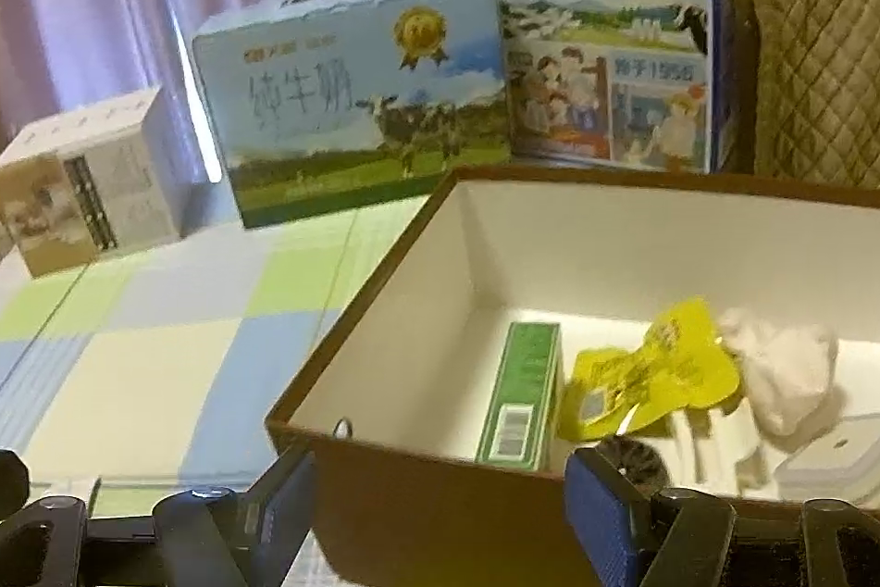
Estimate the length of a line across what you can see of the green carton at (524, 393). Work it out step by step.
Actual span ≈ 3.4 cm
Endpoints: (494, 387), (557, 401)
Span in pixels = sqrt((557 - 494)^2 + (401 - 387)^2) = 65 px
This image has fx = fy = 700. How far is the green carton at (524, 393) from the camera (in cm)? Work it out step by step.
Distance = focal length * actual span / span in pixels = 700 * 3.4 / 65 = 36.6 cm
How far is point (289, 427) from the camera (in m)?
0.28
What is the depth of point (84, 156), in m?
0.60
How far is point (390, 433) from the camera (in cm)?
39.1
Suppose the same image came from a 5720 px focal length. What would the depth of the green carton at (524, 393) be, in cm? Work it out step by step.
Distance = focal length * actual span / span in pixels = 5720 * 3.4 / 65 = 299.2 cm
